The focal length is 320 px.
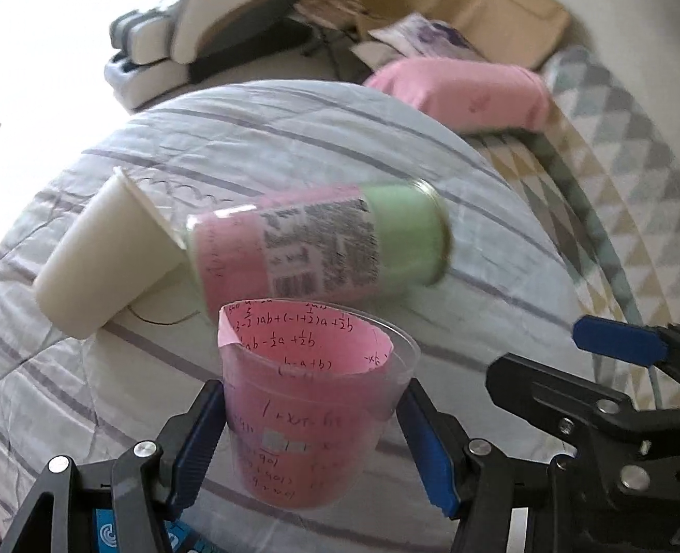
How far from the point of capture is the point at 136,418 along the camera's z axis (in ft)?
0.48

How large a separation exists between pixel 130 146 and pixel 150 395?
211 millimetres

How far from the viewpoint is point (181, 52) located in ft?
3.38

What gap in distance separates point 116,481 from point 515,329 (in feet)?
0.80

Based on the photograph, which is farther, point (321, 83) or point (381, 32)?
point (381, 32)

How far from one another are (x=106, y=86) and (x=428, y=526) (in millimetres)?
2150

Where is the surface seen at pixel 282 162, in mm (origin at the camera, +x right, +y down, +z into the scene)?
(-43, -88, 231)

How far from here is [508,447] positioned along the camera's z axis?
0.17 m

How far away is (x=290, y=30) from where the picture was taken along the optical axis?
4.418 feet

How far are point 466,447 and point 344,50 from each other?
1.68m

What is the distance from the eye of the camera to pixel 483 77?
654mm

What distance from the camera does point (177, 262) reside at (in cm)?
15.8

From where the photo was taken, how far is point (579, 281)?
0.71 meters

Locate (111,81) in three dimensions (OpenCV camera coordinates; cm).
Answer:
(-111.6, -104.4, 108.2)

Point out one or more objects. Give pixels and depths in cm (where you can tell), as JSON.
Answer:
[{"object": "striped bedcover", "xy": [420, 179]}, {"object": "cup", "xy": [312, 418], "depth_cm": 8.3}]

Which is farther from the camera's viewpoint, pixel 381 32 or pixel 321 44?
pixel 321 44

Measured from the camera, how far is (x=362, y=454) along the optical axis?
0.319ft
